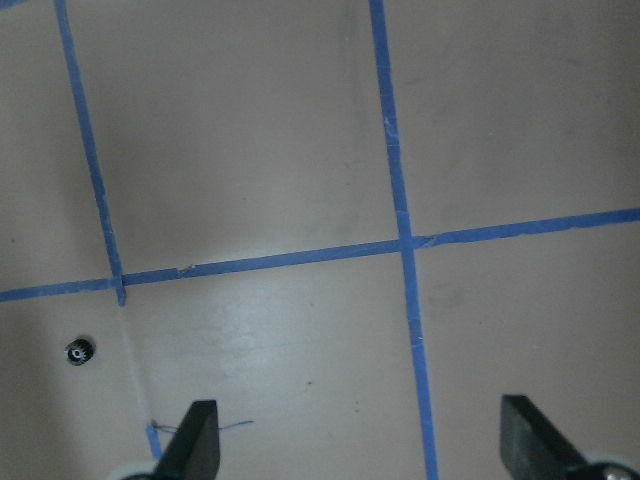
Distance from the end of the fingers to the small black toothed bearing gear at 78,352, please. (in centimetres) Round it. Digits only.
34
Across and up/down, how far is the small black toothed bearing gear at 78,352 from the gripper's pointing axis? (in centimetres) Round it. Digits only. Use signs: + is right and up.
(-23, -7)
